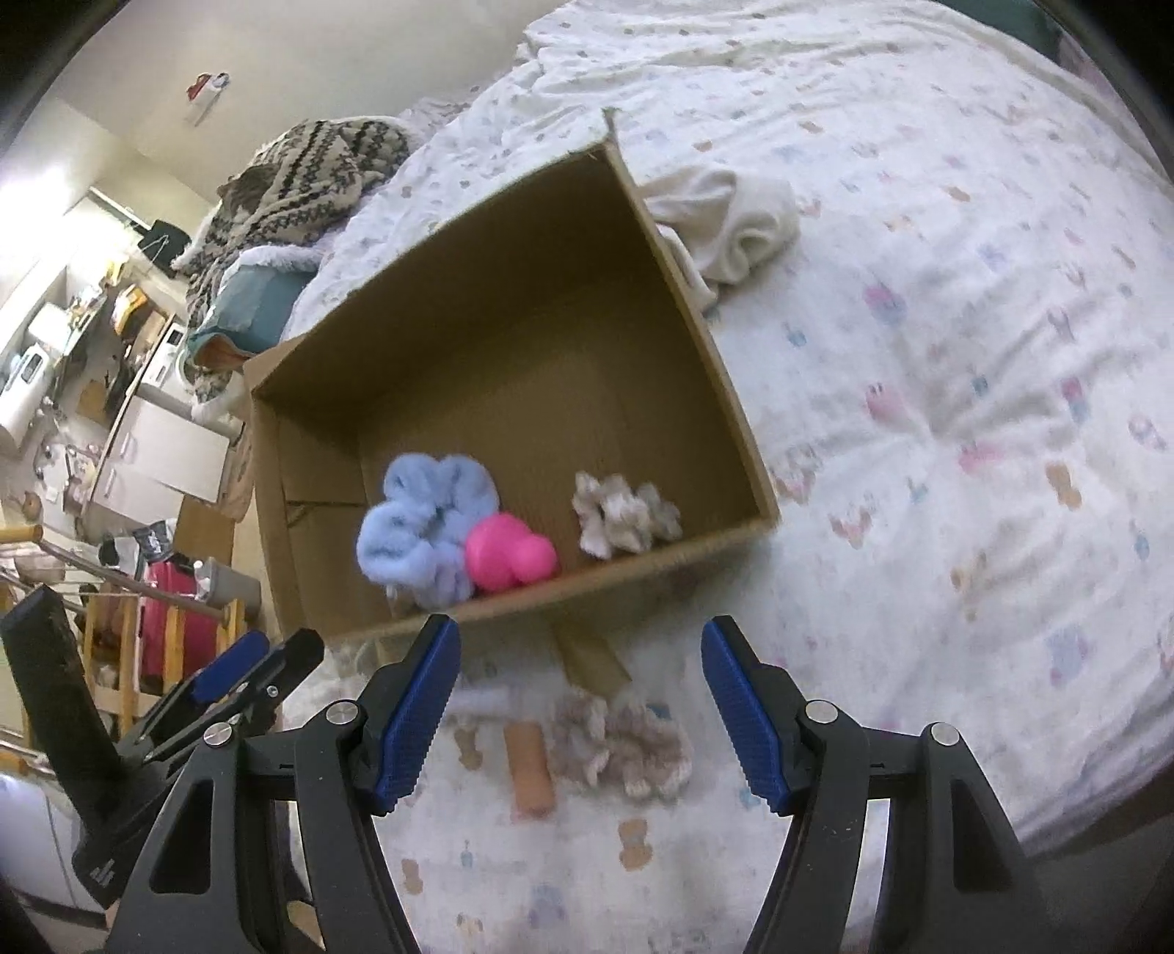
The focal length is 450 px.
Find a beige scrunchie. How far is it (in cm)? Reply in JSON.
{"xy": [624, 514], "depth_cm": 21.4}
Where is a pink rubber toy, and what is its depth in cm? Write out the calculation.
Location: (511, 551)
Edges: (465, 563), (548, 538)
Size in the image = sqrt((548 - 465)**2 + (563 - 538)**2) = 87 px
Real size ~ 4.7 cm
Depth = focal length * real size / size in the image = 450 * 4.7 / 87 = 24.3 cm
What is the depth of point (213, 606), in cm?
118.5
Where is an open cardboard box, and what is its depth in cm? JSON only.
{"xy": [705, 346], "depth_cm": 14.3}
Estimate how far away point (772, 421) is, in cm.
23.1
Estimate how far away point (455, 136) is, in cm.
65.1
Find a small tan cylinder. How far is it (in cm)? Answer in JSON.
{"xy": [530, 767], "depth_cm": 22.2}
